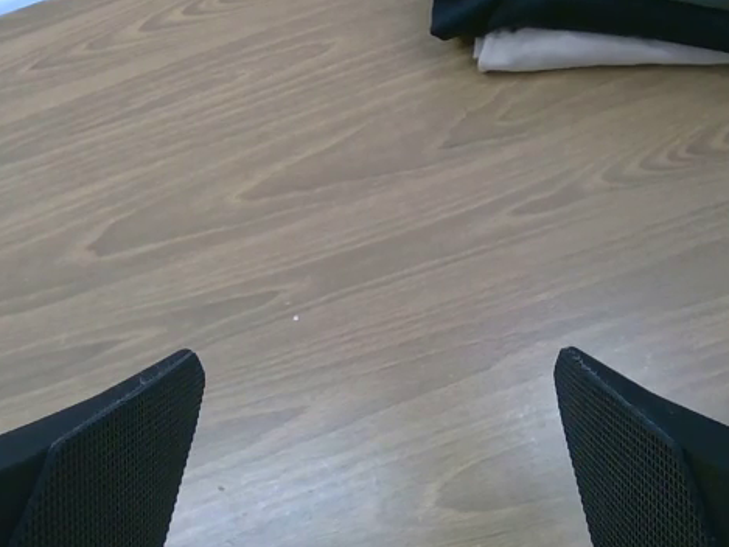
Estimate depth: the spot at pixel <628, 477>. 10.0 centimetres or so.
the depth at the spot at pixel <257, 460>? 33.9 centimetres.
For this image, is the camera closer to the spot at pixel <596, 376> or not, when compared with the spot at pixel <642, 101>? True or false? true
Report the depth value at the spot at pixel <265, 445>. It's roughly 34.1 centimetres from the lens.
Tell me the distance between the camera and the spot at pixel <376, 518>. I'd say 31.5 centimetres.
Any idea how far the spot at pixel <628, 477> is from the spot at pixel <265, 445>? About 26.8 centimetres.
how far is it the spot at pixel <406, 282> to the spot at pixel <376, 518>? That's roughly 13.0 centimetres.
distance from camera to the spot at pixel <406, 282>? It's 35.6 centimetres away.
